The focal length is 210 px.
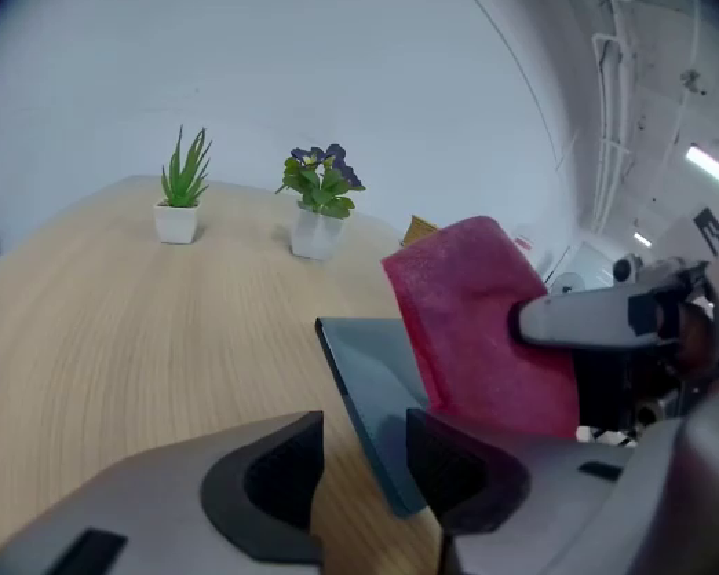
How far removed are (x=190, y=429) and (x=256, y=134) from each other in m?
0.865

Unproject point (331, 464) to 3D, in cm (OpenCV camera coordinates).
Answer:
(-1.6, 9.6, 8.9)

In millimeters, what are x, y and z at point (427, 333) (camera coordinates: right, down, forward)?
(36, 24, 103)

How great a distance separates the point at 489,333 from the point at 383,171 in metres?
0.997

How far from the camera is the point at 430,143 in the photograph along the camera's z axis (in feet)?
3.027

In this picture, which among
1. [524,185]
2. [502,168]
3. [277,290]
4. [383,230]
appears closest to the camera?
[277,290]

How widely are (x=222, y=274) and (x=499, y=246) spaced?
0.792 feet

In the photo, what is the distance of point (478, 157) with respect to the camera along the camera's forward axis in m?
1.096

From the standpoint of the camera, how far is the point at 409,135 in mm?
856

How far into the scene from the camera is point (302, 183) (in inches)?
8.87

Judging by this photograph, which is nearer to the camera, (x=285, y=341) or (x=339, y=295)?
(x=285, y=341)

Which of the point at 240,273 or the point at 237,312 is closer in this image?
the point at 237,312

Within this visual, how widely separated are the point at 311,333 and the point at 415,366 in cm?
9.4

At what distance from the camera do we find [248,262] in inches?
9.25

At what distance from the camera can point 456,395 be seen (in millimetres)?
94

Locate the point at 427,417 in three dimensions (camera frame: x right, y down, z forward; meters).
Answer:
(0.029, 0.055, 0.076)

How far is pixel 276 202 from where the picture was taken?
55.0cm

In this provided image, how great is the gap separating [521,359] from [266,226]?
0.405 m

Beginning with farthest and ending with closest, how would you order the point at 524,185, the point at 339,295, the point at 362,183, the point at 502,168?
1. the point at 524,185
2. the point at 502,168
3. the point at 362,183
4. the point at 339,295

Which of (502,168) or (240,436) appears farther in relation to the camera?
(502,168)

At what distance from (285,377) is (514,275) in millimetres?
154

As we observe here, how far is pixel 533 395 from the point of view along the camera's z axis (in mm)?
80

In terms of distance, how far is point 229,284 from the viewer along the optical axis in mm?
188
